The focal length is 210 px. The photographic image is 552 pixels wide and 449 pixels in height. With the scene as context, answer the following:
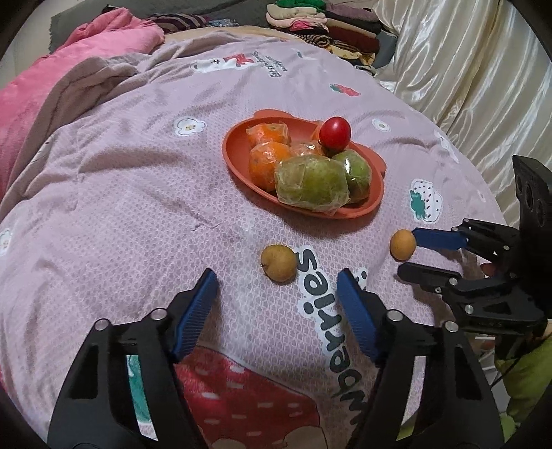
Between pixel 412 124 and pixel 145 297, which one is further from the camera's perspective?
pixel 412 124

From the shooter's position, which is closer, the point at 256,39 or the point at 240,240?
the point at 240,240

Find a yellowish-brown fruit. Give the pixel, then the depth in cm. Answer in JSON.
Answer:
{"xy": [279, 262], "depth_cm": 13.0}

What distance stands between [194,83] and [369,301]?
1.151 feet

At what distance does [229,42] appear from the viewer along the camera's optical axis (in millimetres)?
512

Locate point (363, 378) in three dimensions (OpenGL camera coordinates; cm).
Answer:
(5.9, -10.5, -10.4)

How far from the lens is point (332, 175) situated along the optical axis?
0.13 m

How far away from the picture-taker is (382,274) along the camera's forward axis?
15.3cm

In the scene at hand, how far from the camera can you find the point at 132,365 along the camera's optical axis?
0.08 meters

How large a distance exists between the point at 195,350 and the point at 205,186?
123 mm

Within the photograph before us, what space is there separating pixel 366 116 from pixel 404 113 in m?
0.17

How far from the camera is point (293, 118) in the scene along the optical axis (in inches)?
8.84

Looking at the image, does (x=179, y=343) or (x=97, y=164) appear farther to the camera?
(x=97, y=164)

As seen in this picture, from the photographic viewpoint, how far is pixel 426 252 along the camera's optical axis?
0.553 ft

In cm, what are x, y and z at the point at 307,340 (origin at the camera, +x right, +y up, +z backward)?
(2.0, -7.5, -11.6)

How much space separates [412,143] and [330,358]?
0.33 meters

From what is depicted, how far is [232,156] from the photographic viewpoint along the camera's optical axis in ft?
0.58

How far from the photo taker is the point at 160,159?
0.534 ft
